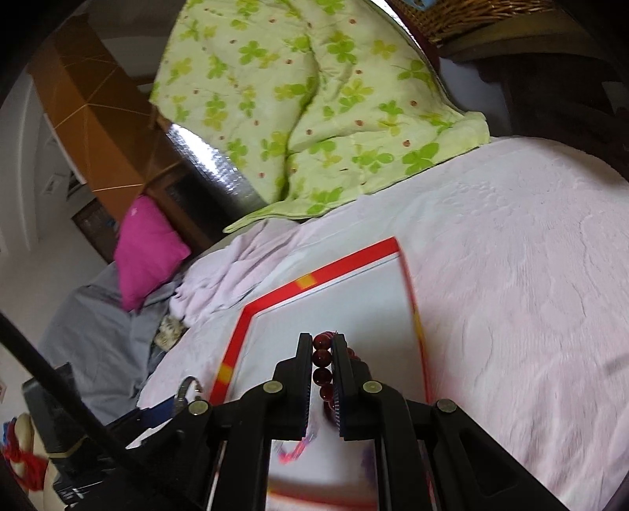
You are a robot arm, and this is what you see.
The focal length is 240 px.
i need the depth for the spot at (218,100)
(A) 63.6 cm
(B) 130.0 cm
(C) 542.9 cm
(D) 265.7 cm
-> A
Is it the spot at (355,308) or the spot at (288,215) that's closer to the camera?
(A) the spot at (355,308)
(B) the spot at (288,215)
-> A
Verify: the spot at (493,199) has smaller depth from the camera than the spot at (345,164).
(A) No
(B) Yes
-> B
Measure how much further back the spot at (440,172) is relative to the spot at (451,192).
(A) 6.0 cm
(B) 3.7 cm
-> A
